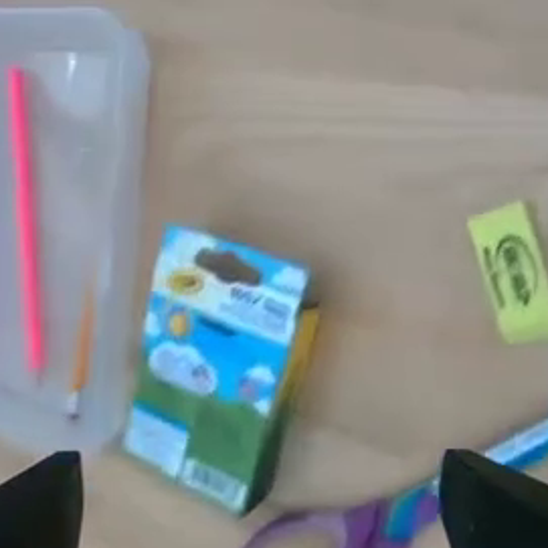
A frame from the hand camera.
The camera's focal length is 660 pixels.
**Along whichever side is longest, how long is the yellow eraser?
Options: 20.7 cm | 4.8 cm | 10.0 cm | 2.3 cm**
4.8 cm

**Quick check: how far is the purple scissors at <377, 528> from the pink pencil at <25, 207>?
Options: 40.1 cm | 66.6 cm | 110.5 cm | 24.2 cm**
24.2 cm

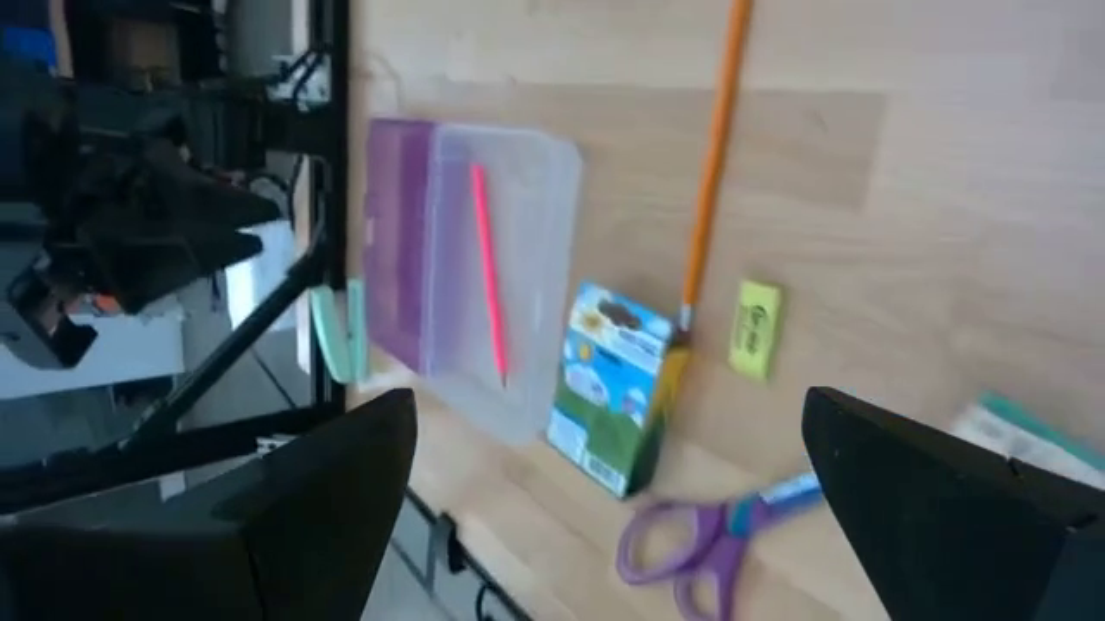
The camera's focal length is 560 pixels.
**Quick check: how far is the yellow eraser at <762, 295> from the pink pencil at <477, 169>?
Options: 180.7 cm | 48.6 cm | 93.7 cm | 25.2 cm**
25.2 cm

